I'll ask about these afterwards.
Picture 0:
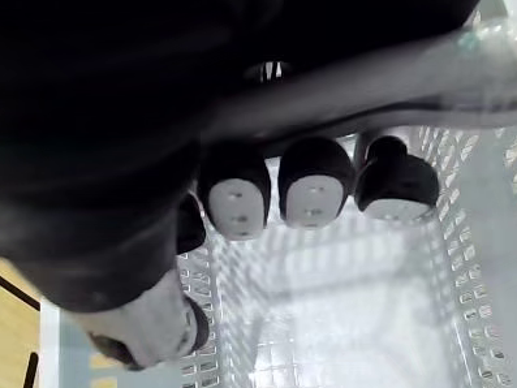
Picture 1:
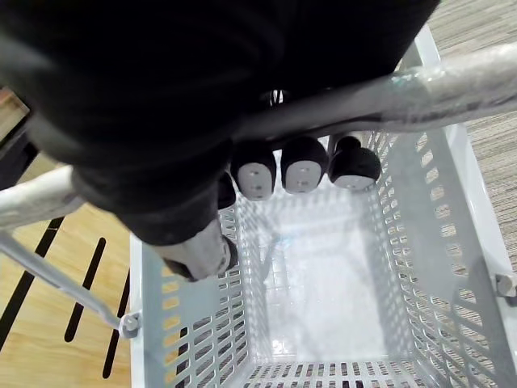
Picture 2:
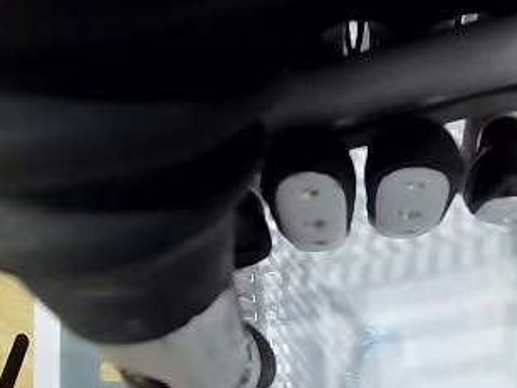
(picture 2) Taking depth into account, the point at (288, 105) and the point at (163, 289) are 0.038m apart.
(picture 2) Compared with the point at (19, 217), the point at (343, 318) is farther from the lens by 0.292m.
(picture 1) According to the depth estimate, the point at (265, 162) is 0.086m from the camera.
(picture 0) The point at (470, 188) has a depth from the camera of 0.239m.
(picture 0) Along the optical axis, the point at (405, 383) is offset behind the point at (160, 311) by 0.236m.
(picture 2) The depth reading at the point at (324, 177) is 0.084m.
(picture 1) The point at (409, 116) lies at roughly 0.071m from the camera.
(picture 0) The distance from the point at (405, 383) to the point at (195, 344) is 0.274m.
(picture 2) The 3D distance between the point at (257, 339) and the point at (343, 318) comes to 0.262m.
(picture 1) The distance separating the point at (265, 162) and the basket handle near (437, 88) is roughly 0.052m.
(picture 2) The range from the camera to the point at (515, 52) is 0.071m.
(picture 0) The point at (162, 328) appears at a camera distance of 0.081m.
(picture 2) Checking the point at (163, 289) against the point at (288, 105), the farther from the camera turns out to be the point at (288, 105).
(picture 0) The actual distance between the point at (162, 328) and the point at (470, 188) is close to 0.216m.
